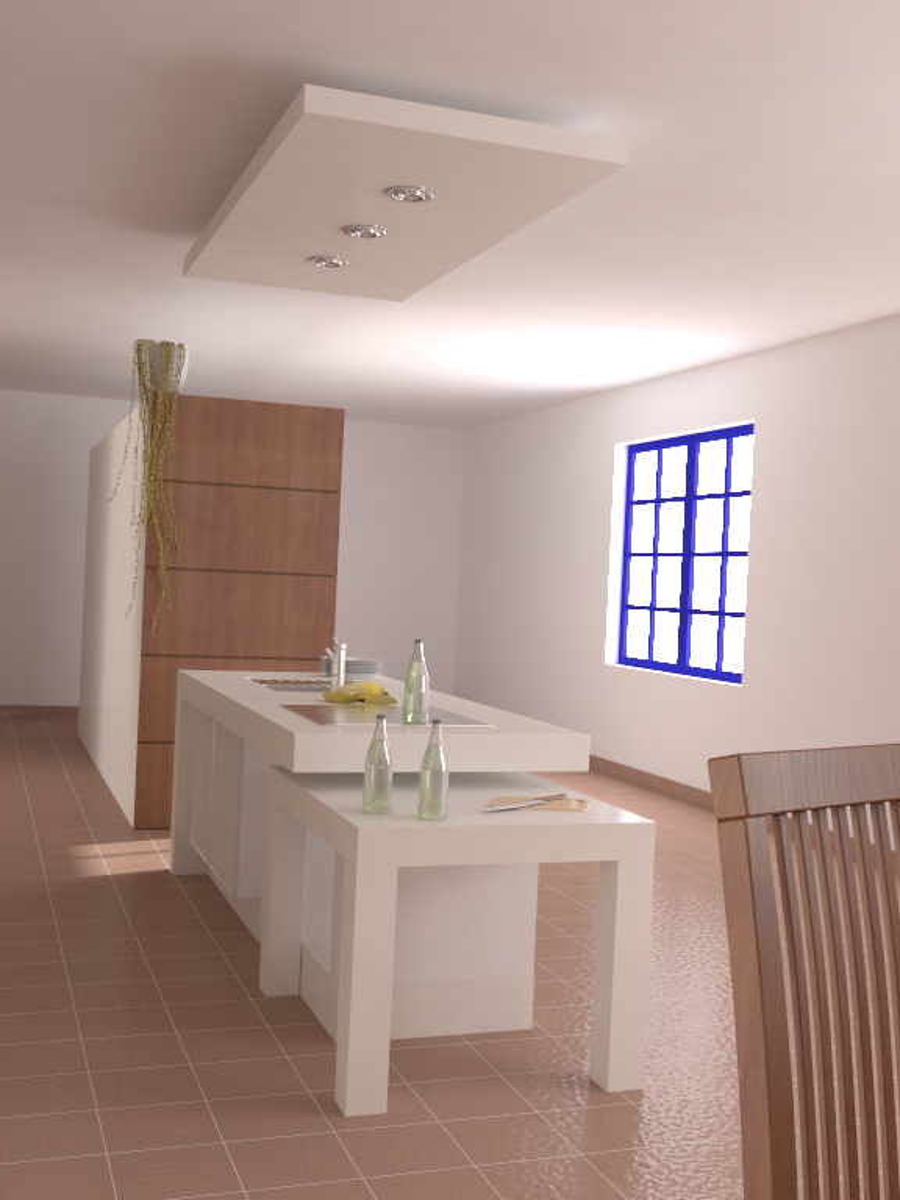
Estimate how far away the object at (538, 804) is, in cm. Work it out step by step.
Endpoints: (490, 804), (589, 803)
Physical size ≈ 25.1 cm
Size in pixels = √((589 - 490)² + (804 - 803)²) = 99 px
Focal length ≈ 1390 px
Depth = focal length × physical size / size in pixels = 1390 × 25.1 / 99 = 352.4 cm
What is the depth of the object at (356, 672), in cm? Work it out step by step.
Endpoints: (323, 675), (381, 670)
Physical size ≈ 23.3 cm
Size in pixels = √((381 - 323)² + (675 - 670)²) = 58 px
Depth = focal length × physical size / size in pixels = 1390 × 23.3 / 58 = 558.4 cm
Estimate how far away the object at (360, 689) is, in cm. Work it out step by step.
Endpoints: (336, 691), (384, 689)
Physical size ≈ 15.5 cm
Size in pixels = √((384 - 336)² + (691 - 689)²) = 48 px
Depth = focal length × physical size / size in pixels = 1390 × 15.5 / 48 = 448.9 cm
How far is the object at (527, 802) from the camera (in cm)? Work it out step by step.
Endpoints: (488, 810), (567, 795)
Physical size ≈ 20.1 cm
Size in pixels = √((567 - 488)² + (810 - 795)²) = 80 px
Depth = focal length × physical size / size in pixels = 1390 × 20.1 / 80 = 349.2 cm
